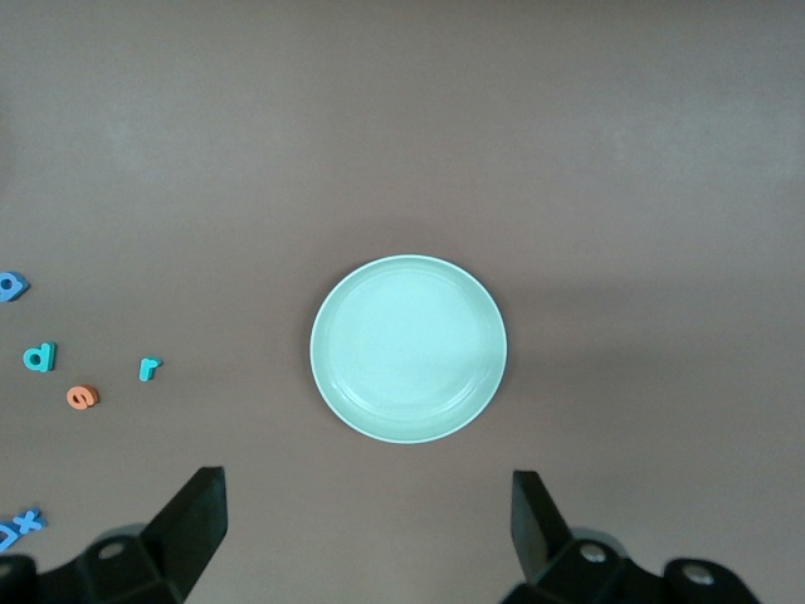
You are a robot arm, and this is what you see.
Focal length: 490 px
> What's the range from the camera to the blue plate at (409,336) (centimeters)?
50.5
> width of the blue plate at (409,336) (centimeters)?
19.7
